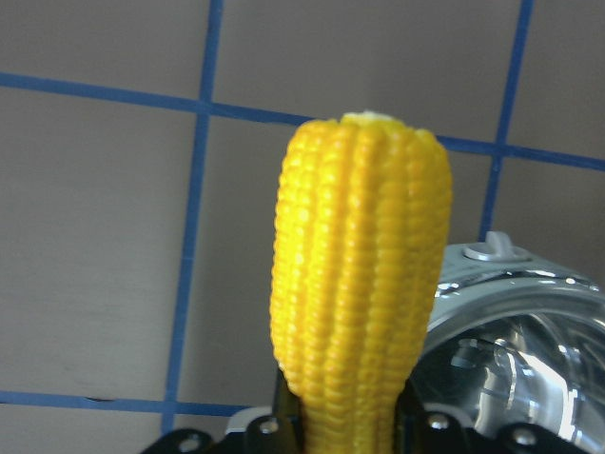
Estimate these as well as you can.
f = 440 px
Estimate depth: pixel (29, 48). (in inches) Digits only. 12.5
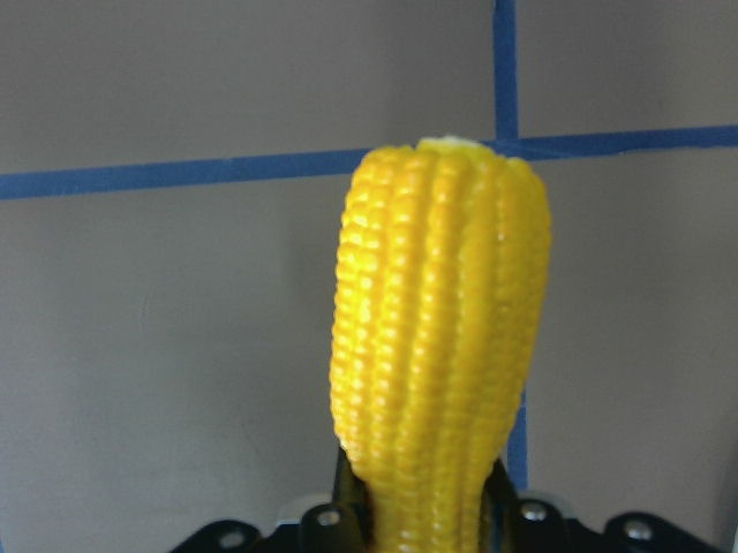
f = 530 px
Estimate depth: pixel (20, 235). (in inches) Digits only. 8.4
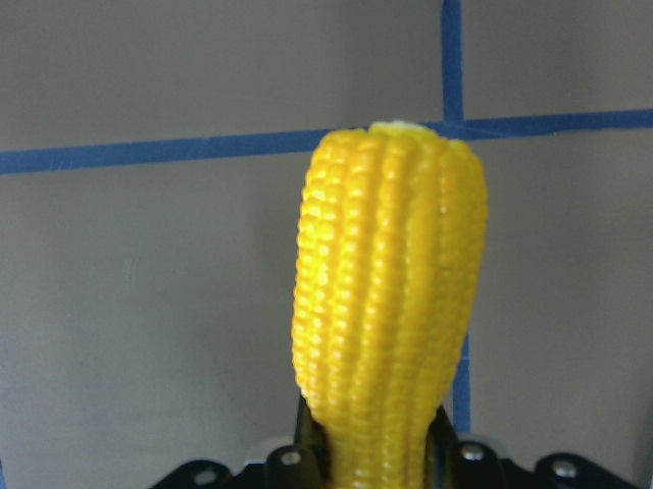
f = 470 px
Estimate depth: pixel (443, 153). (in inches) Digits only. 4.7
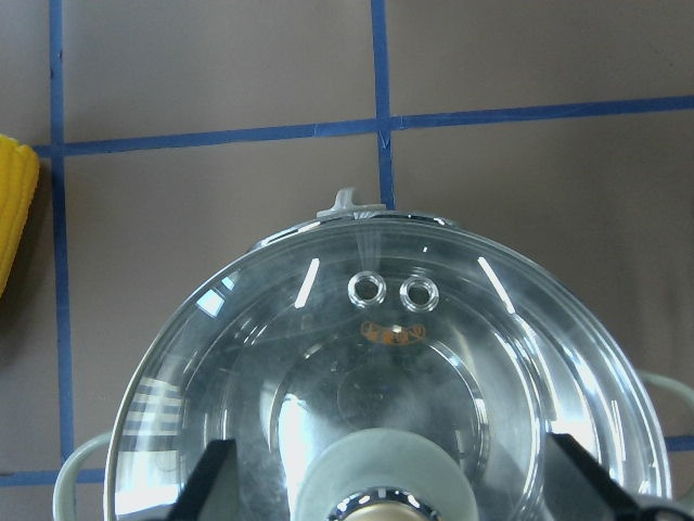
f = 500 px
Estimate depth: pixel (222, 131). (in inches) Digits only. 14.4
